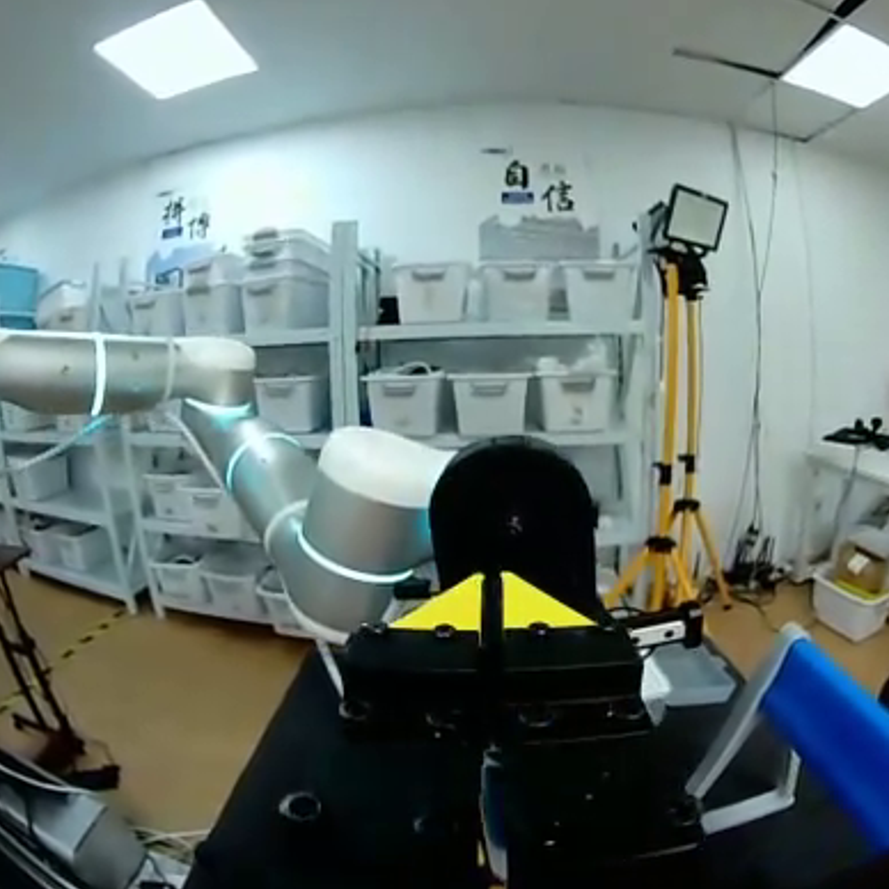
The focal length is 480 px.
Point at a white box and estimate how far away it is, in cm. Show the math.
Pixel: (489, 397)
Opposite edges: (457, 405), (525, 405)
Size in pixels = 525 - 457 = 68 px
Real size ≈ 24.6 cm
Distance = focal length · real size / size in pixels = 480 · 24.6 / 68 = 173.6 cm
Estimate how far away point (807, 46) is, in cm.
134.8
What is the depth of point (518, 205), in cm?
226.9
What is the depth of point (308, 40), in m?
1.50
